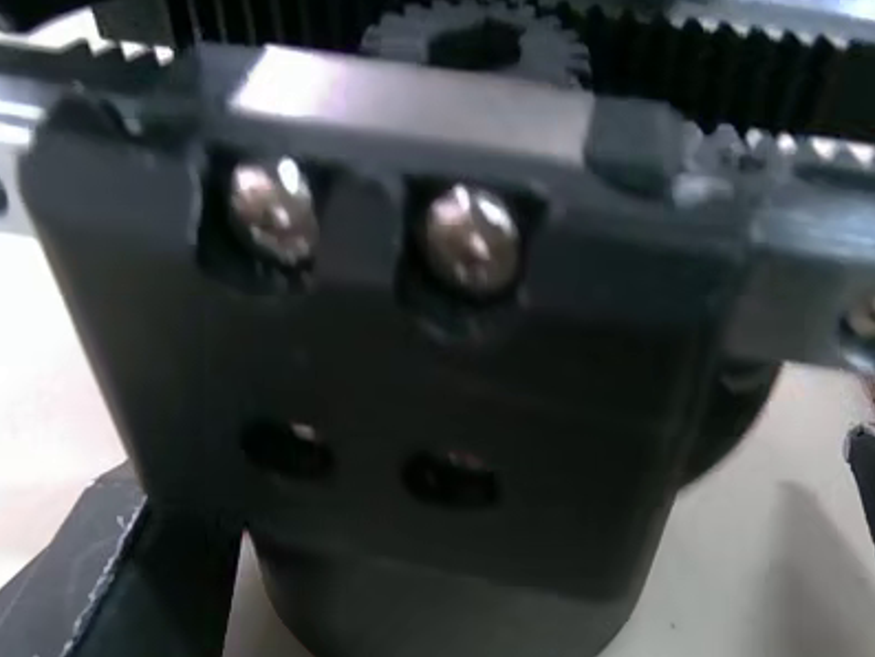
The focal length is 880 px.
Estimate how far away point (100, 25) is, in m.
0.068
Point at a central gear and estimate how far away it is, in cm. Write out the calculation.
Position in the image: (459, 36)
Edges: (381, 21), (590, 53)
Size in the image = √((590 − 381)² + (53 − 21)²) = 211 px
Actual size ≈ 1.4 cm
Depth = focal length × actual size ÷ size in the image = 880 × 1.4 ÷ 211 = 5.8 cm
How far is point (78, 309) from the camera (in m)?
0.051
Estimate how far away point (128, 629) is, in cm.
6.5
